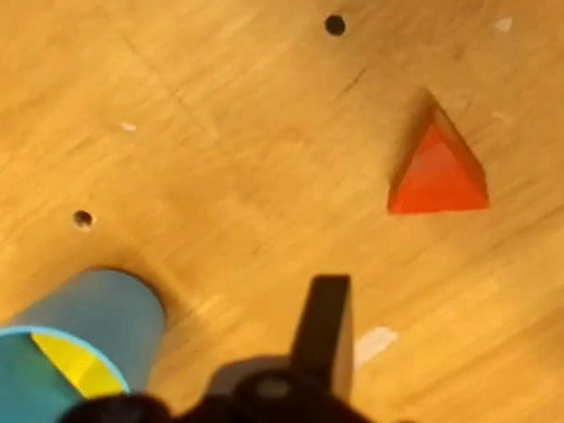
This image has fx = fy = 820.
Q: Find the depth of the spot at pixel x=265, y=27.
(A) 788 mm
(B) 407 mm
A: (B)
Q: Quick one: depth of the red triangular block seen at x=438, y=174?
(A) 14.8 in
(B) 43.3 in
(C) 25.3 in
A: (A)
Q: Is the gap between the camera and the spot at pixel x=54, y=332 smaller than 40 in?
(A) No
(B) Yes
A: (B)
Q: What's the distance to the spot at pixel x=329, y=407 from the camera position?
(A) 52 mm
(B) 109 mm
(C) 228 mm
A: (B)
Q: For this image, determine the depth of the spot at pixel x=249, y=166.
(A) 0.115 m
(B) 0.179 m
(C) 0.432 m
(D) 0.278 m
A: (C)
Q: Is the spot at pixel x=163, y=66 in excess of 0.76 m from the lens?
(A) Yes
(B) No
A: (B)
